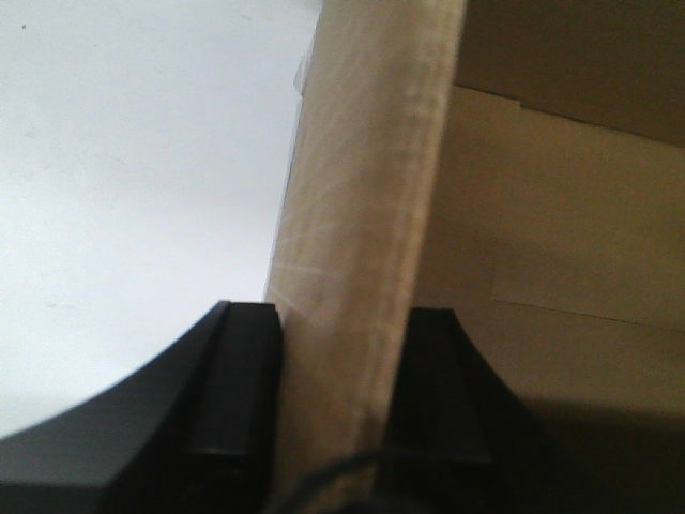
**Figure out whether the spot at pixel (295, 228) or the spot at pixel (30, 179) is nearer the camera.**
the spot at pixel (295, 228)

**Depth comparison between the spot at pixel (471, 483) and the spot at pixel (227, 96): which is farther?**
the spot at pixel (227, 96)

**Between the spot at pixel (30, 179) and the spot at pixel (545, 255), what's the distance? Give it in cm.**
approximately 35.3 cm

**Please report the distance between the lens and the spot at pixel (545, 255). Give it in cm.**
approximately 36.5 cm

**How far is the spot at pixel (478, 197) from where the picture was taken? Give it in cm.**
approximately 36.4 cm

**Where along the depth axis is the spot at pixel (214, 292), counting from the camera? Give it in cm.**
approximately 37.6 cm

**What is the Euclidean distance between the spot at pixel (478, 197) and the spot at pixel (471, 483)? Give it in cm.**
approximately 31.3 cm

